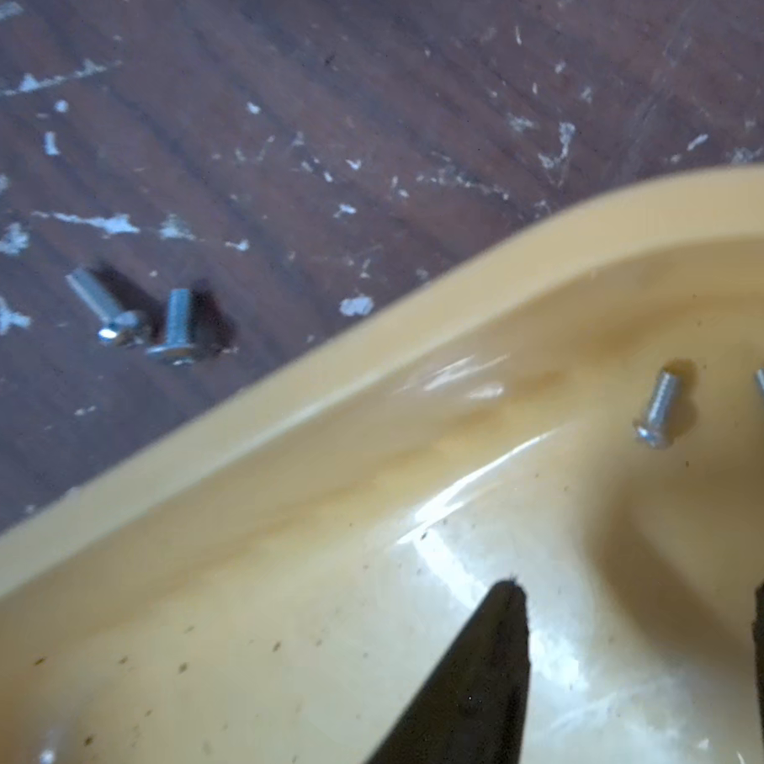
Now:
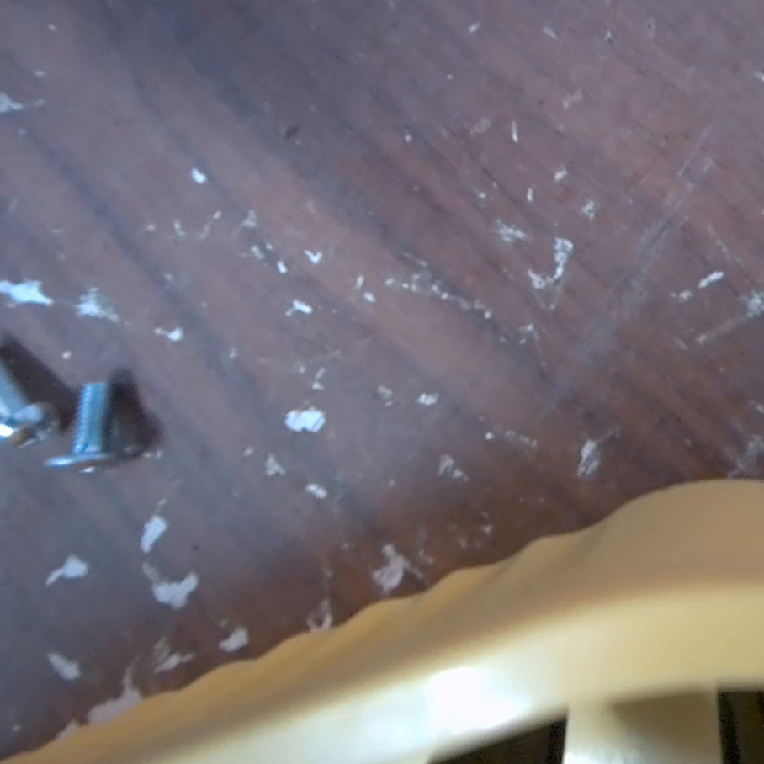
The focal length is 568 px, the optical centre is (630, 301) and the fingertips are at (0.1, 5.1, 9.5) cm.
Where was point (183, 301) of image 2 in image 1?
[247, 216]
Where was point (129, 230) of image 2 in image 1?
[198, 162]
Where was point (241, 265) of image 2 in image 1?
[294, 179]
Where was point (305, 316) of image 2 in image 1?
[351, 216]
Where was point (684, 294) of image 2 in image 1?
[674, 157]
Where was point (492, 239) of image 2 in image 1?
[505, 130]
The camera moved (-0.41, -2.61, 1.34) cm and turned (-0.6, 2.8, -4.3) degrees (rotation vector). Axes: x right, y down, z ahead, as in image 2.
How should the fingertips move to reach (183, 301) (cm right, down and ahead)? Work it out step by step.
Same point in image 1: (247, 216)
Lens distortion: small
Corrected for the turn = (247, 216) rotated by (0.6, -2.8, 4.3) degrees = (213, 176)
Disparity in y = 176 − 301 = -125 px
Pixels from centre = 176 − 301 = -125 px
Depth = (focal length × move down − pixels from centre × move ahead) / disparity = (568 × (-2.61) − (-125) × 1.34) / (-125) = (-1482.48 − (-167.5)) / (-125) = -1314.98 / (-125) = 10.5 cm
Right of the camera = (x − centre x) × depth / focal length = (183 − 630) × 10.5 / 568 = -8.3 cm
Down from the camera = (y − centre y) × depth / focal length = (301 − 301) × 10.5 / 568 = 0.0 cm
From the fingertips = (right, down, depth) − fingertips = (-8.3, 0.0, 10.5) − (0.1, 5.1, 9.5) = (-8.4, -5.1, 1.0) cm
Between the fingers? no
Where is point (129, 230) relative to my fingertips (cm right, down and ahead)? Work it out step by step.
Same point in image 1: (198, 162)
Lens distortion: small
Corrected for the turn = (198, 162) rotated by (0.6, -2.8, 4.3) degrees = (164, 116)
Disparity in y = 116 − 230 = -114 px
Pixels from centre = 116 − 301 = -185 px
Depth = (focal length × move down − pixels from centre × move ahead) / disparity = (568 × (-2.61) − (-185) × 1.34) / (-114) = (-1482.48 − (-247.9)) / (-114) = -1234.58 / (-114) = 10.8 cm
Right of the camera ≈ -9.6 cm
Down from the camera ≈ -1.2 cm
From the fingertips = (right, down, depth) − fingertips = (-9.6, -1.2, 10.8) − (0.1, 5.1, 9.5) = (-9.7, -6.3, 1.3) cm
Between the fingers? no
